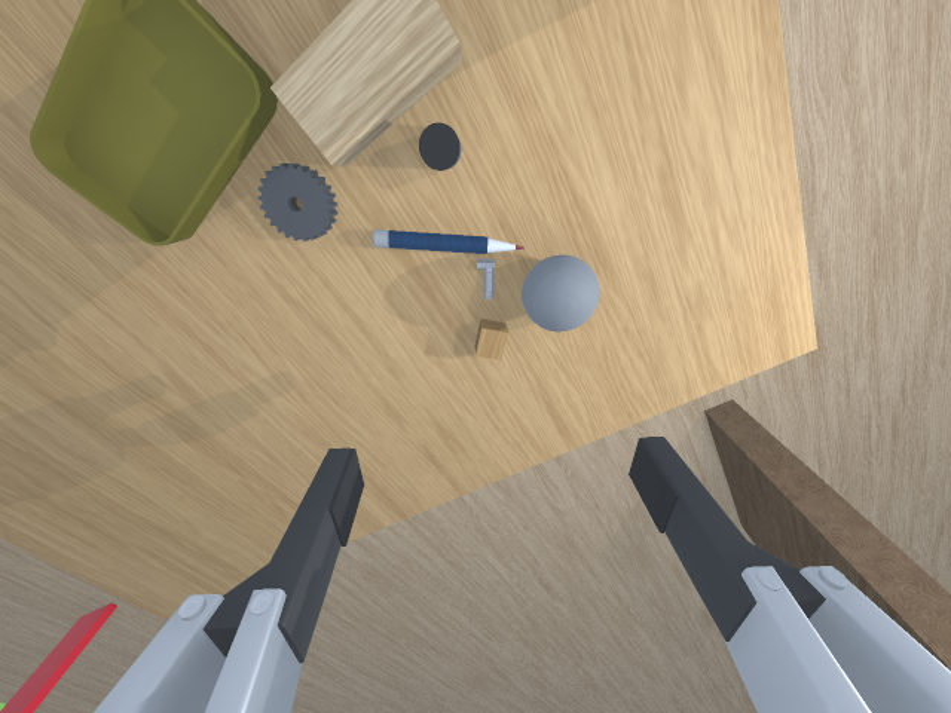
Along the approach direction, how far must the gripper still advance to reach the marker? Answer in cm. about 20.6 centimetres
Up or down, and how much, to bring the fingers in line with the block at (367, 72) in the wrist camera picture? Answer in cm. up: 14.2 centimetres
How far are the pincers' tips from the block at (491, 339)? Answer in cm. about 20.3 centimetres
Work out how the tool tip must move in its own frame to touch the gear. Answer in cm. left: 14.8 centimetres, up: 6.5 centimetres and forward: 20.8 centimetres
